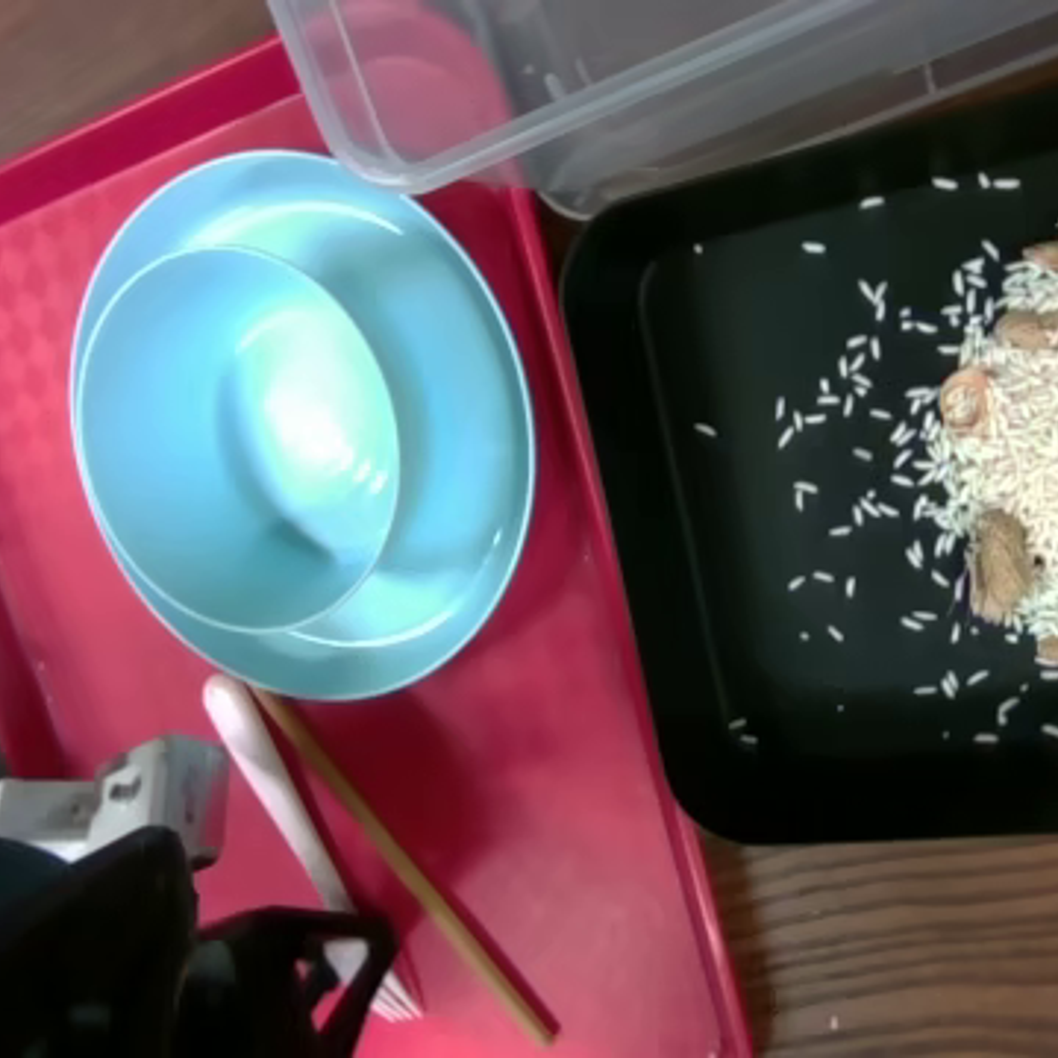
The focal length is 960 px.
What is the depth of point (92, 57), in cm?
34.0
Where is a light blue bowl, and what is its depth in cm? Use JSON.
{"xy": [236, 421], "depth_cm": 34.4}
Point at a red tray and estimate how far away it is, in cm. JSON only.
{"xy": [498, 759], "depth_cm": 34.5}
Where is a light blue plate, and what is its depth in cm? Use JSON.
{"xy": [277, 204], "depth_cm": 31.4}
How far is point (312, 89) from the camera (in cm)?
20.3
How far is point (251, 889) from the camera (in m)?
0.394
